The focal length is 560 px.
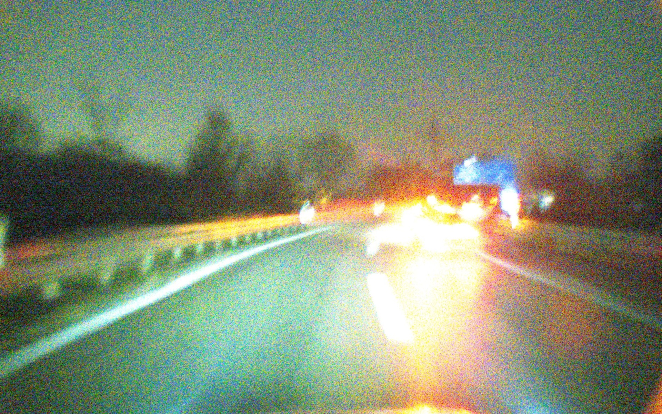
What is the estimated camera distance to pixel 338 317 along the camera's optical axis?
7.77 m

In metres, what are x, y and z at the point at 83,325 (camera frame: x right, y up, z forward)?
(-3.09, -1.42, 6.81)

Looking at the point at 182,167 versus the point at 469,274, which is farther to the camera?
the point at 182,167

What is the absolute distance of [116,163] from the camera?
87.6 feet

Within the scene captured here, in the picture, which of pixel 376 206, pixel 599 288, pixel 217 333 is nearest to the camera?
pixel 217 333

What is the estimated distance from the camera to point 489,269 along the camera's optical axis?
1416 cm

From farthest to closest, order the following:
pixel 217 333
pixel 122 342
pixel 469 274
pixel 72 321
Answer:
pixel 469 274 → pixel 72 321 → pixel 217 333 → pixel 122 342

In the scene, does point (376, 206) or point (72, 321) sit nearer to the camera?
point (72, 321)

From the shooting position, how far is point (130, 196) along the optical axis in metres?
28.2

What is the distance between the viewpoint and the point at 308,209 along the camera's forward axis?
36.1 meters

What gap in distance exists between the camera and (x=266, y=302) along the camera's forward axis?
879cm

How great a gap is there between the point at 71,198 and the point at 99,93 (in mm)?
4898

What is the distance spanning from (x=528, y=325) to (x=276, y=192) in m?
36.5

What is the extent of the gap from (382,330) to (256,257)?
364 inches

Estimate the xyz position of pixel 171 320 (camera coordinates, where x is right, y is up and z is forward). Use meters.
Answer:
(-2.16, -1.45, 7.29)

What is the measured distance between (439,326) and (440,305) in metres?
1.53

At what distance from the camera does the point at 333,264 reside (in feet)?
48.1

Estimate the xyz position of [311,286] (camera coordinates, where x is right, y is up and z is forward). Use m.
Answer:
(-0.48, -1.52, 10.68)

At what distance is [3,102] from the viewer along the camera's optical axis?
80.2 ft

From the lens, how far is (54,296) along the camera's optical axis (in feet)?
28.3

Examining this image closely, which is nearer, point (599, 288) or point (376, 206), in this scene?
point (599, 288)

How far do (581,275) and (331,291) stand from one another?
6837mm

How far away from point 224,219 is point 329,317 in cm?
2350
